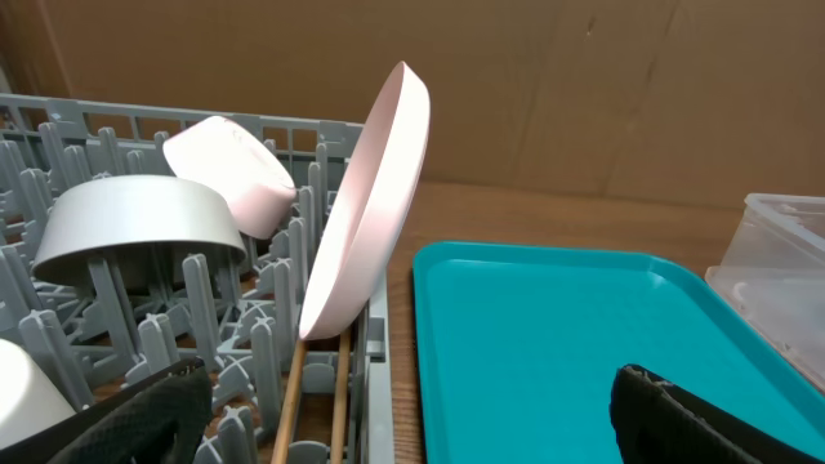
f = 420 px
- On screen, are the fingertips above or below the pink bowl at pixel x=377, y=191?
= below
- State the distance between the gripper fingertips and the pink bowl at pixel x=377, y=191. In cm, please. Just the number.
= 10.5
